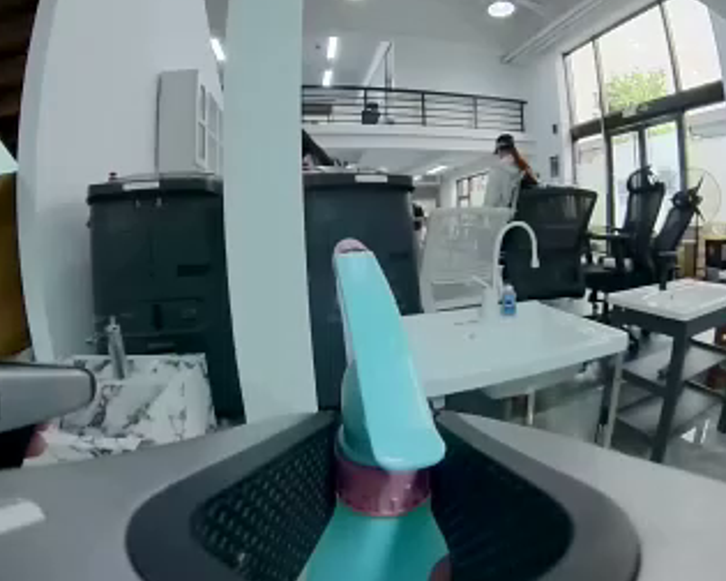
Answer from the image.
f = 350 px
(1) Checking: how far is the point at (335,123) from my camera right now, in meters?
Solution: 6.252m.
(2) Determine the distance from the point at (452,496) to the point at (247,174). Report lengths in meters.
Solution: 0.915m.
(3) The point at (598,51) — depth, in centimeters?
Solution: 460.8cm.
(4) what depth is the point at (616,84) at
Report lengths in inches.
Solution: 176.2in.
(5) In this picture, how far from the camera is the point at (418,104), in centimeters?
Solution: 620.7cm.
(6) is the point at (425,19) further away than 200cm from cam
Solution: Yes.
